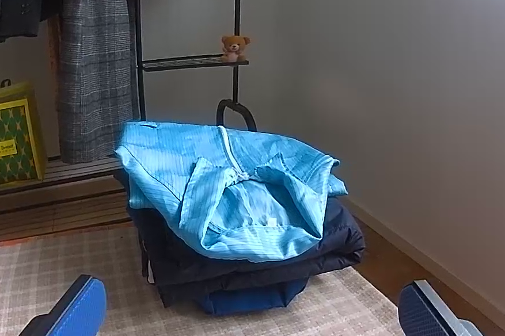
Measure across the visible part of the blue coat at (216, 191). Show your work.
True span: about 26.6 cm
Opposite edges: (129, 183), (326, 203)
Span in pixels = sqrt((326 - 129)^2 + (203 - 183)^2) = 198 px
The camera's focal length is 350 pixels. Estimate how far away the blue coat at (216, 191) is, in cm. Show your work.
Depth = focal length * true span / span in pixels = 350 * 26.6 / 198 = 47.0 cm
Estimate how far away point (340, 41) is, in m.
1.242
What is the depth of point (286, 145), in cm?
62.8
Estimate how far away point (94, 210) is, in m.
1.229
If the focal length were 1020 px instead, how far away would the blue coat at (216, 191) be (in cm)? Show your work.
Depth = focal length * true span / span in pixels = 1020 * 26.6 / 198 = 137.0 cm
